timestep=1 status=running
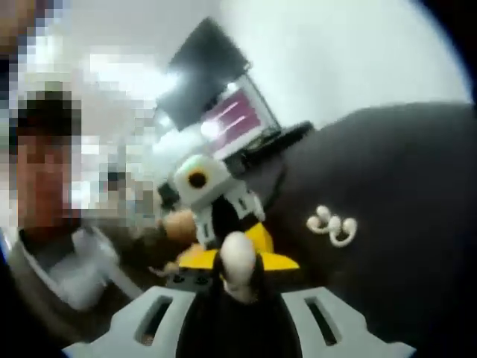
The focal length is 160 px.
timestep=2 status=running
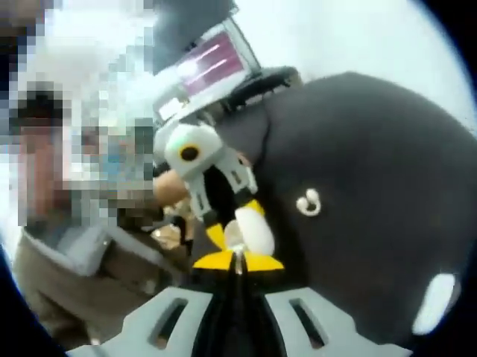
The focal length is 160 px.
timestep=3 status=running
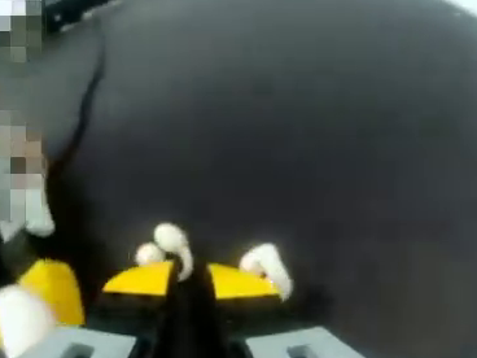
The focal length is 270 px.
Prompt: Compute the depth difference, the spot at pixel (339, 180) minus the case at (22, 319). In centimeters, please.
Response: approximately 7.6 cm

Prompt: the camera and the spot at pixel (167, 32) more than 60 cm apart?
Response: nope

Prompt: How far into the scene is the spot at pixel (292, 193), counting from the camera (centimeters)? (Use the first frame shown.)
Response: approximately 24.9 cm

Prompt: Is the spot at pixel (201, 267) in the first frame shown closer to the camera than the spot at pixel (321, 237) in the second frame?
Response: yep

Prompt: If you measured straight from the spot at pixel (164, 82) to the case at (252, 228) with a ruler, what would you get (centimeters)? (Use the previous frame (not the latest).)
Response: approximately 270.0 cm

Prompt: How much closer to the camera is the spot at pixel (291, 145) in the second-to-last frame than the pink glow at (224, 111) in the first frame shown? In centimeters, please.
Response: 49.8 cm

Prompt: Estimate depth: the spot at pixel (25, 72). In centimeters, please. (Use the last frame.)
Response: approximately 33.1 cm

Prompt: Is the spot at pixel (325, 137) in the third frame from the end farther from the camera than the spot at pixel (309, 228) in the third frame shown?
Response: yep

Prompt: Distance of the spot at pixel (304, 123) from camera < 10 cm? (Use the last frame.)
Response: nope

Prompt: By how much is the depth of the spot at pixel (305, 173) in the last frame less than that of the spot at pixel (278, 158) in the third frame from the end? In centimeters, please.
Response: 39.6 cm

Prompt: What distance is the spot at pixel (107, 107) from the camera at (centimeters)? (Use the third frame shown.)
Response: approximately 21.8 cm

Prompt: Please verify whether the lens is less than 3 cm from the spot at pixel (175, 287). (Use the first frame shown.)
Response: nope

